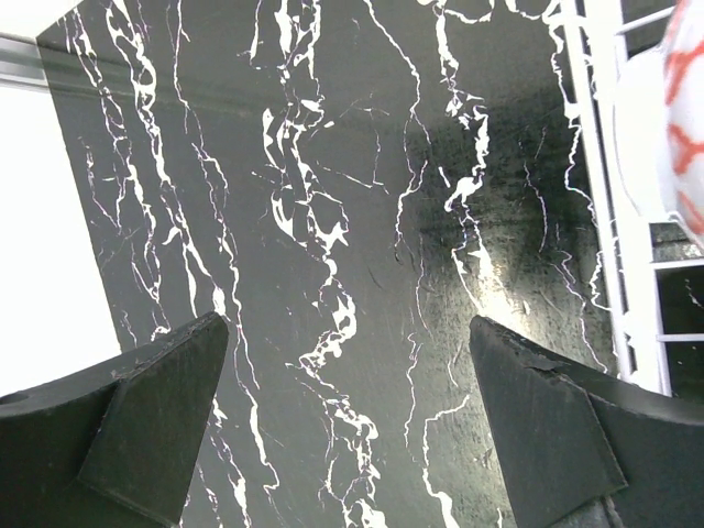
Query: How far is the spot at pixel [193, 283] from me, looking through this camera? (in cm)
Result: 32.5cm.
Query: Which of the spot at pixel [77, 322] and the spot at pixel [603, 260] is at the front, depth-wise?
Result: The spot at pixel [603, 260].
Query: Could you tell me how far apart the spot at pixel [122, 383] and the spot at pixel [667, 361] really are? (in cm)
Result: 21.3cm.
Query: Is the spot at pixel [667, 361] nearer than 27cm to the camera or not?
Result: Yes.
